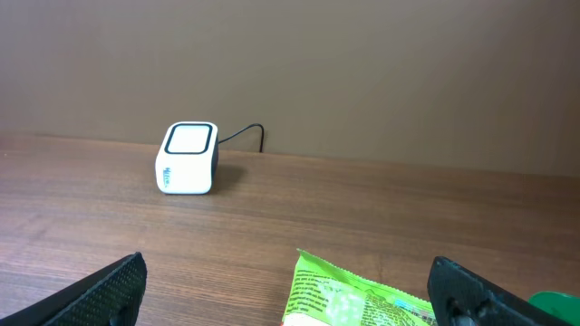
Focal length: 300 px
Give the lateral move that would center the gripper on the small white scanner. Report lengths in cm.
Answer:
16.2 cm left
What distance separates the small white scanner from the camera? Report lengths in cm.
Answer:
46.4 cm
